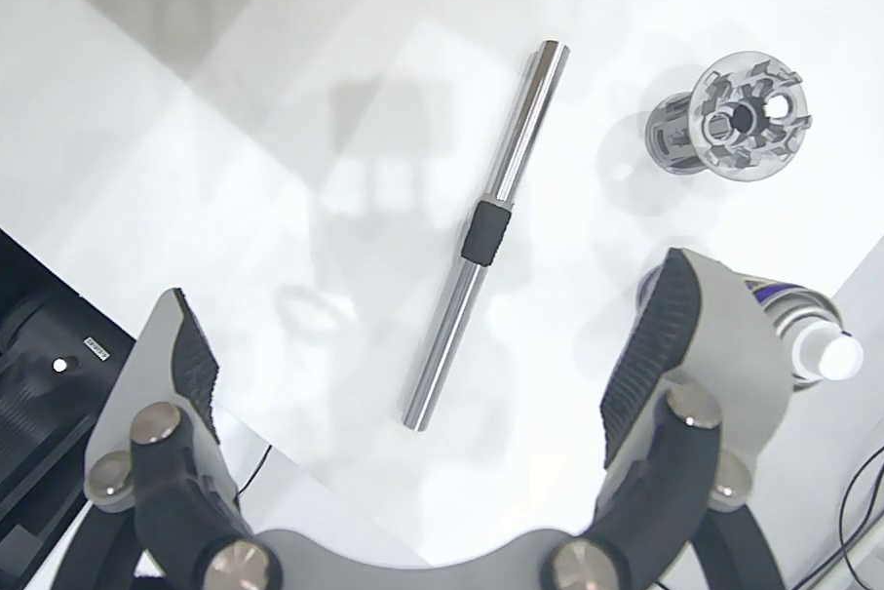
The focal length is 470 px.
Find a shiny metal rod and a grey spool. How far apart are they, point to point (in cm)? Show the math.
Shiny metal rod: pixel (487, 228), depth ≈ 25.0 cm
Grey spool: pixel (724, 125), depth ≈ 21.0 cm
Gap in the image plane ≈ 11.6 cm
Depth gap = 25.0 − 21.0 = 4.0 cm
Total distance = √(gap in the image plane² + depth gap²) = √(11.6² + 4.0²) = 12.3 cm
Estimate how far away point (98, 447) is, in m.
0.08
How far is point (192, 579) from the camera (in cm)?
6.1
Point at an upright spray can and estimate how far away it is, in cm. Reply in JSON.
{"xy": [807, 335], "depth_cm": 16.8}
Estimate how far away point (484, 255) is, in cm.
25.2
